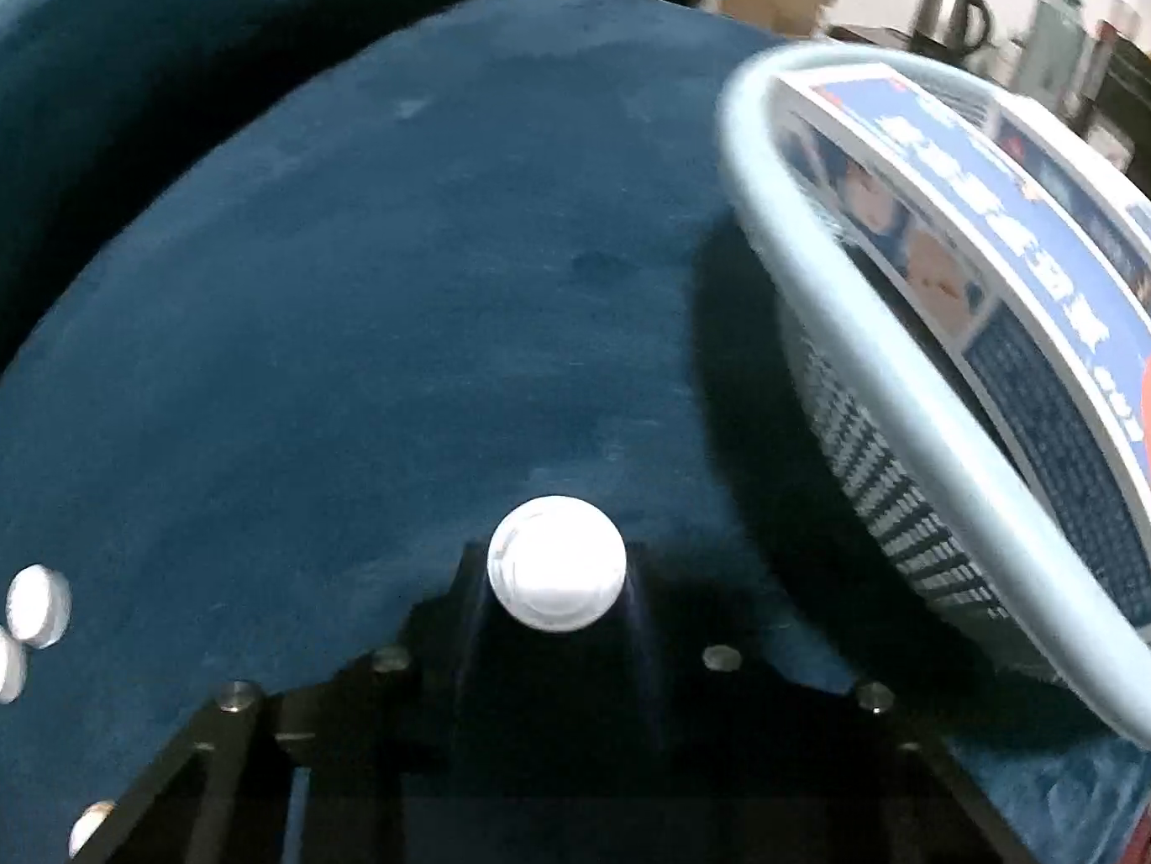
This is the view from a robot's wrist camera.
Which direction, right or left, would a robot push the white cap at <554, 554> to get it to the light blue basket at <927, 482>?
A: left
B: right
B

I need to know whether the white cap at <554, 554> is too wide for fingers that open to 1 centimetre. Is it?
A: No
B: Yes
B

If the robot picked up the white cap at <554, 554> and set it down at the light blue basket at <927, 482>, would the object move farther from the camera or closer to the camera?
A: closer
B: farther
A

